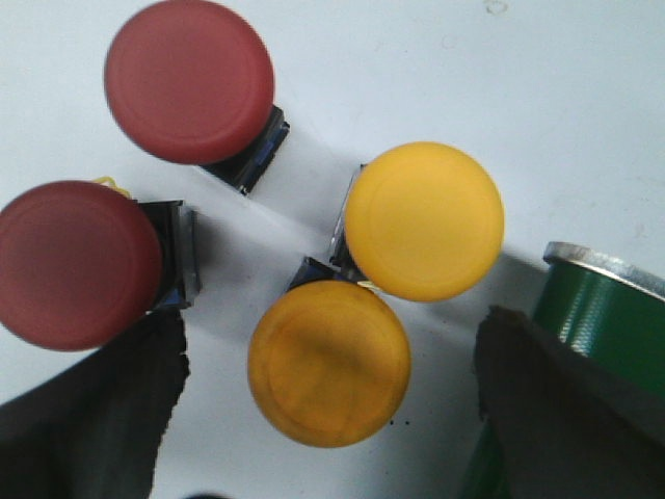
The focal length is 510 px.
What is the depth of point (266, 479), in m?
0.188
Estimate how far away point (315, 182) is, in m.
0.193
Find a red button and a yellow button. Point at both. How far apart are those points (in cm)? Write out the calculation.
Red button: pixel (190, 80), depth ≈ 11.6 cm
Yellow button: pixel (328, 368), depth ≈ 11.7 cm
Difference across the image ≈ 7.3 cm
Depth difference = 11.7 - 11.6 = 0.1 cm
Total distance = √(difference across the image² + depth difference²) = √(7.3² + 0.1²) = 7.3 cm
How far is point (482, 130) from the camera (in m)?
0.200
